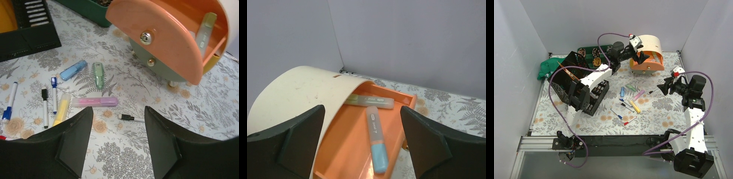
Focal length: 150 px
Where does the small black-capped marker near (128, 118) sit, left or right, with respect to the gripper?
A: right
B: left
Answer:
A
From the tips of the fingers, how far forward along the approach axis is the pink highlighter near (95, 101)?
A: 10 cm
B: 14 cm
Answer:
B
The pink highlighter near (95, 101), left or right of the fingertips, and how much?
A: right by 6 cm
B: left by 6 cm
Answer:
B
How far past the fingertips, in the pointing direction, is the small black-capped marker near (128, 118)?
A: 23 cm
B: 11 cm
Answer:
B
